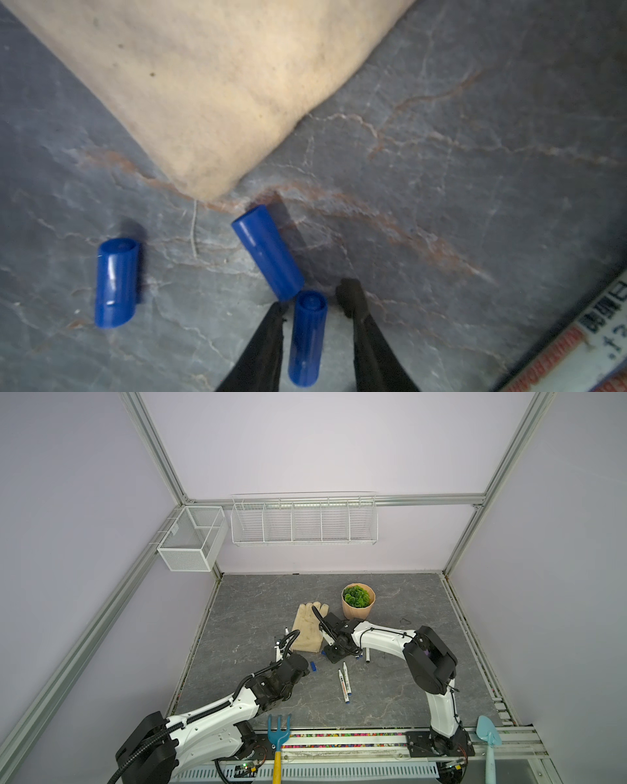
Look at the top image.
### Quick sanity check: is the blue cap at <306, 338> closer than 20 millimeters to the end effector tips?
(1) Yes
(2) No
1

